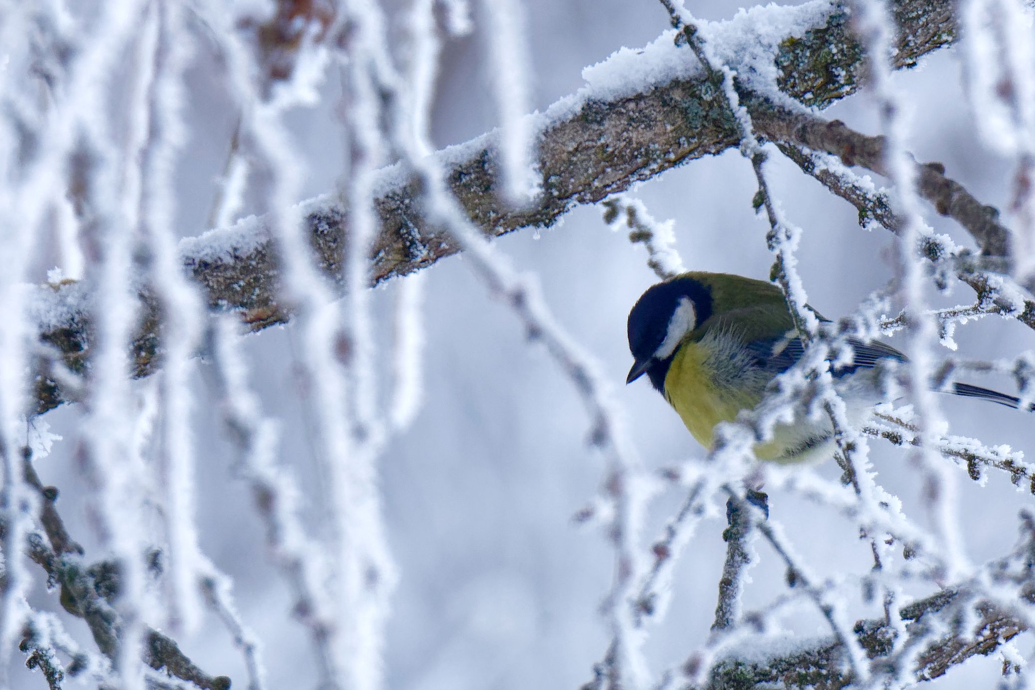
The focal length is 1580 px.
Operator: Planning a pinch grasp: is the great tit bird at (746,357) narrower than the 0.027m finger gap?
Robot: no
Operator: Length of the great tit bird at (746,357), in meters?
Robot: Somewhere around 0.130m.
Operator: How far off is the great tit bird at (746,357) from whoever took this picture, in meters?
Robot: Depth: 0.506m.
